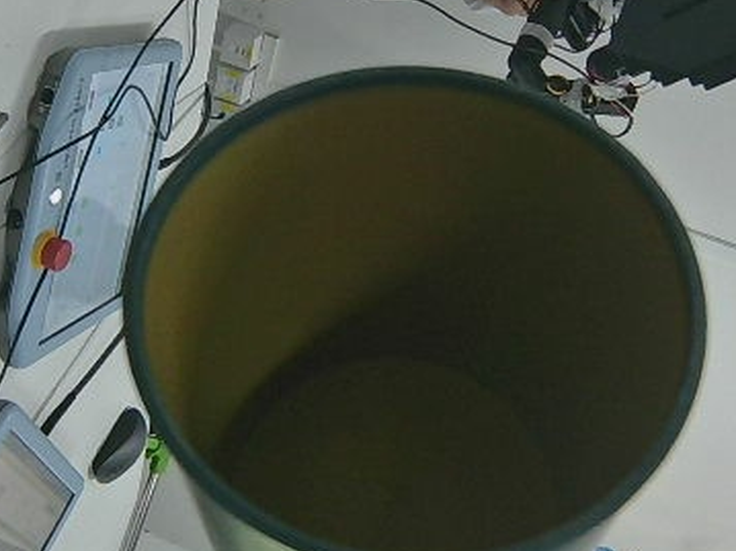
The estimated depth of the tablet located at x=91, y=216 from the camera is 35.0 in.
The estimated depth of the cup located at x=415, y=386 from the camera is 7.6 in.
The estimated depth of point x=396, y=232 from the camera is 6.6 in.
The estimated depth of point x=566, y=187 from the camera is 5.7 in.
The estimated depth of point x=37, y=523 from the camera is 41.6 in.
